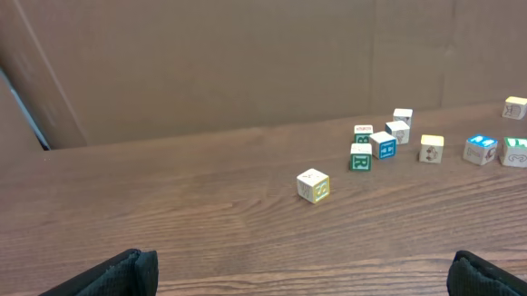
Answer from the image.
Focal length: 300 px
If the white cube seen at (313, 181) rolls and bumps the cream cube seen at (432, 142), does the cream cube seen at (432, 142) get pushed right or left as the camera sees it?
right
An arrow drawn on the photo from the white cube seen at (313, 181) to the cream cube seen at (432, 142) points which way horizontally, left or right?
right
